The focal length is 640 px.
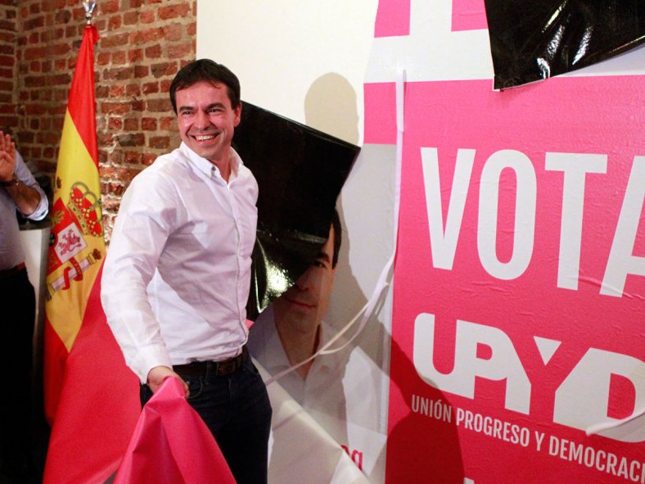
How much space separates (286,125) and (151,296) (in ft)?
2.70

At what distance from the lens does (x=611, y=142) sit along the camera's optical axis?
1.55m

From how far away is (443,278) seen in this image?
6.04 ft

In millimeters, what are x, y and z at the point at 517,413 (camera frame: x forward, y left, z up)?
(1735, -528, -463)

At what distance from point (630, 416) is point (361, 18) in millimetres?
1318

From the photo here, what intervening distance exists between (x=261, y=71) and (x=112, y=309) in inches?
47.6

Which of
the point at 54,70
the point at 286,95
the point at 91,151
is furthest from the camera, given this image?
the point at 54,70

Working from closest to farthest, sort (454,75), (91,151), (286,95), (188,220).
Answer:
1. (188,220)
2. (454,75)
3. (286,95)
4. (91,151)

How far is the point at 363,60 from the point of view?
194 cm

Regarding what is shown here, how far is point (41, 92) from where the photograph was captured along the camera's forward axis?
135 inches

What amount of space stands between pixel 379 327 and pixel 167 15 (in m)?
1.56

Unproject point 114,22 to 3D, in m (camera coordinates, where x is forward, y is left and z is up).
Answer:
(2.84, 0.94, 0.99)

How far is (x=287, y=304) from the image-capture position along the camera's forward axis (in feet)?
7.16

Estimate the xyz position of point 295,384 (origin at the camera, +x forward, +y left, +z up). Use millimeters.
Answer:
(2209, 96, -495)

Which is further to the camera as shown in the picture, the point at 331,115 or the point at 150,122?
the point at 150,122

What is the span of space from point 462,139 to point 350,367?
2.64ft

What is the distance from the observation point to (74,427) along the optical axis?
2.25m

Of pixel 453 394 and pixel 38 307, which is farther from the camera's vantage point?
pixel 38 307

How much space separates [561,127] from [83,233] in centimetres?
194

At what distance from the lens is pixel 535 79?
64.2 inches

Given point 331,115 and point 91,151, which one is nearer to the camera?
point 331,115

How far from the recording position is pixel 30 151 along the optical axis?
350 cm

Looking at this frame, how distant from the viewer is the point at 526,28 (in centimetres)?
161
